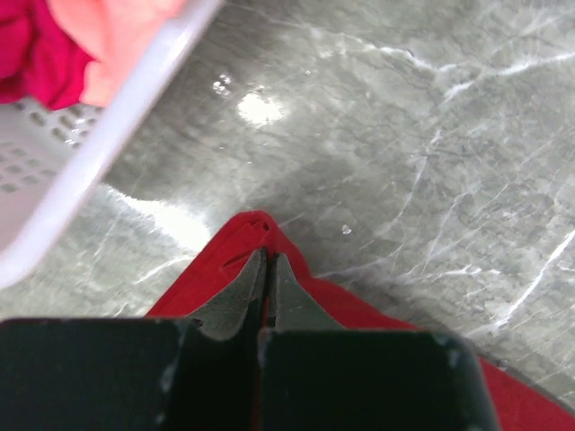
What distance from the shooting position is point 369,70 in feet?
0.75

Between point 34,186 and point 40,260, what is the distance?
0.08m

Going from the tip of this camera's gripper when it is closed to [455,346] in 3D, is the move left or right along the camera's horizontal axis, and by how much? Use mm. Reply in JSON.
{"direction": "right", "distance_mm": 22}

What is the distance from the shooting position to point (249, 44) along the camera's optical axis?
22.3 centimetres

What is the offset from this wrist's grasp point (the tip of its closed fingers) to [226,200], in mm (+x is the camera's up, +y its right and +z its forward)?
(30, -35, 96)

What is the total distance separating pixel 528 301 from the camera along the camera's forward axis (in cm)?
27.0

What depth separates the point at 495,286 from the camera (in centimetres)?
26.6

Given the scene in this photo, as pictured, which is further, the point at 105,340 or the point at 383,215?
the point at 383,215

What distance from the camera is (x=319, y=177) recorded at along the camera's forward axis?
0.24 m

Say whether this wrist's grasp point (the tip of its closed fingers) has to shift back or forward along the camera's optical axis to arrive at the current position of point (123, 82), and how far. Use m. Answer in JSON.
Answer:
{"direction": "back", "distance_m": 0.024}

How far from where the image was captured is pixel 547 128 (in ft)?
0.79

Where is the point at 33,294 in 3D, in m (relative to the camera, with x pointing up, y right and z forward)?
(-0.056, -0.186, 0.257)

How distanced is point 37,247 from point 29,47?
0.13m

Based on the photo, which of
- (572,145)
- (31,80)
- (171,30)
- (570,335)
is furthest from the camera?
(570,335)

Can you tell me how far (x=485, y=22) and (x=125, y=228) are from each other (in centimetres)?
27.8

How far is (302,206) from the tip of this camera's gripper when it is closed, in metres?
0.10

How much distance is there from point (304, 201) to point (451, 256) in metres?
0.12

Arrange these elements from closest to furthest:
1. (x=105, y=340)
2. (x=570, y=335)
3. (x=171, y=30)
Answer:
(x=105, y=340), (x=171, y=30), (x=570, y=335)

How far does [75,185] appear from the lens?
13.2 cm

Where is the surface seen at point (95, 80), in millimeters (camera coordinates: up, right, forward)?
(77, -107, 196)

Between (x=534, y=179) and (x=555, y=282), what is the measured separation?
0.278 feet

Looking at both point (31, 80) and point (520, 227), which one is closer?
point (31, 80)

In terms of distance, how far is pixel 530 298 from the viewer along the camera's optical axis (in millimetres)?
269

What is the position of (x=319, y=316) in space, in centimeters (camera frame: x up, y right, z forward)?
(-2.3, 0.8, 8.2)

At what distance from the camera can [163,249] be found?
25.2 centimetres

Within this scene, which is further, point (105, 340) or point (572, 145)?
point (572, 145)

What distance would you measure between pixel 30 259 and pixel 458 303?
0.894ft
